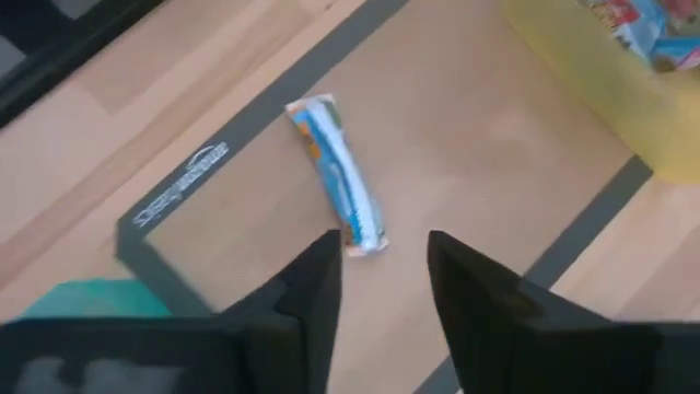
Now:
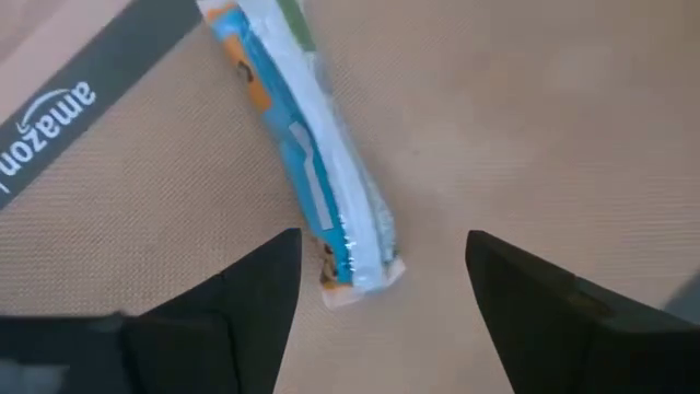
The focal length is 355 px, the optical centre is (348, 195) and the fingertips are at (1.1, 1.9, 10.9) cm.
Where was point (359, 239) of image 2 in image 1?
[365, 221]
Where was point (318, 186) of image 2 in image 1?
[344, 193]
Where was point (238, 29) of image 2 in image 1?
[306, 118]
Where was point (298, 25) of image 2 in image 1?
[335, 116]
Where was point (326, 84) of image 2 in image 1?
[348, 145]
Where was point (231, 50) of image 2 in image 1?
[301, 128]
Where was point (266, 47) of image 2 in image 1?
[320, 127]
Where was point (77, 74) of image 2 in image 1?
[220, 138]
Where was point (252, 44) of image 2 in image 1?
[313, 126]
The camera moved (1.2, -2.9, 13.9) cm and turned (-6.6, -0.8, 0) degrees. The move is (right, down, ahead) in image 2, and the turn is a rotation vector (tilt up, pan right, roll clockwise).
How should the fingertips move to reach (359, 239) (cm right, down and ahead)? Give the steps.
Match in image 1: (365, 221)
Lens distortion: small
Without the rotation = (365, 221) rotated by (6.6, 0.8, 0) degrees = (370, 180)
Shift in y = 180 − 239 = -59 px
Pixels from centre = 180 − 195 = -15 px
Depth = (focal length × move down − pixels from centre × move ahead) / shift = (355 × (-2.9) − (-15) × 13.9) / (-59) = (-1029.5 − (-208.5)) / (-59) = -821 / (-59) = 13.9 cm
Right of the camera = (x − centre x) × depth / focal length = (359 − 348) × 13.9 / 355 = 0.4 cm
Down from the camera = (y − centre y) × depth / focal length = (239 − 195) × 13.9 / 355 = 1.7 cm
From the fingertips = (right, down, depth) − fingertips = (0.4, 1.7, 13.9) − (1.1, 1.9, 10.9) = (-0.7, -0.2, 3.0) cm
Is that point where the fingertips would close? no
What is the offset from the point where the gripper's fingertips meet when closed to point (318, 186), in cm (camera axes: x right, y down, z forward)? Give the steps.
Match in image 1: (344, 193)
Lens distortion: small
Without the rotation = (344, 193) rotated by (6.6, 0.8, 0) degrees = (349, 152)
Shift in y = 152 − 186 = -34 px
Pixels from centre = 152 − 195 = -43 px
Depth = (focal length × move down − pixels from centre × move ahead) / shift = (355 × (-2.9) − (-43) × 13.9) / (-34) = (-1029.5 − (-597.7)) / (-34) = -431.8 / (-34) = 12.7 cm
Right of the camera = (x − centre x) × depth / focal length = (318 − 348) × 12.7 / 355 = -1.1 cm
Down from the camera = (y − centre y) × depth / focal length = (186 − 195) × 12.7 / 355 = -0.3 cm
From the fingertips = (right, down, depth) − fingertips = (-1.1, -0.3, 12.7) − (1.1, 1.9, 10.9) = (-2.2, -2.2, 1.8) cm
Is that point where the fingertips would close? no
